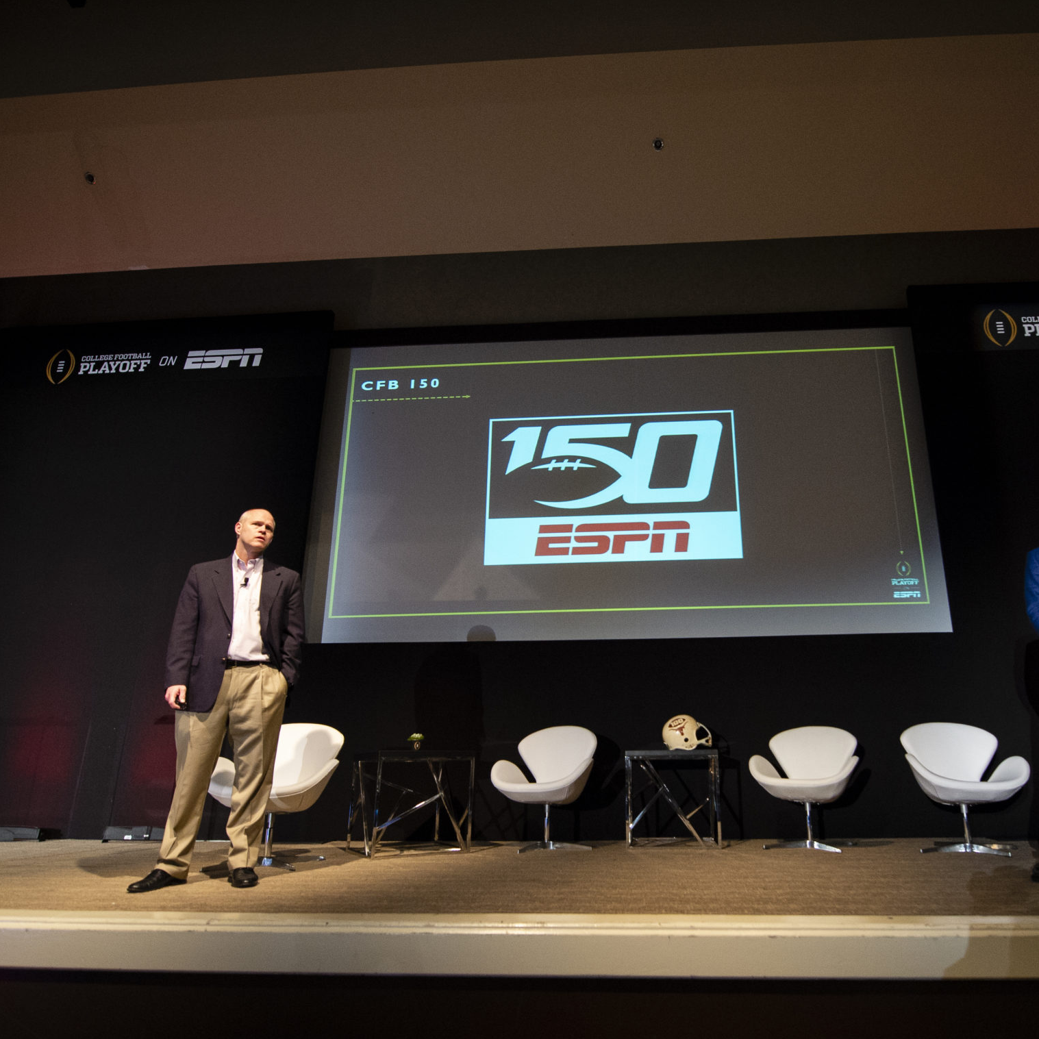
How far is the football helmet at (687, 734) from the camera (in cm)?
428.9
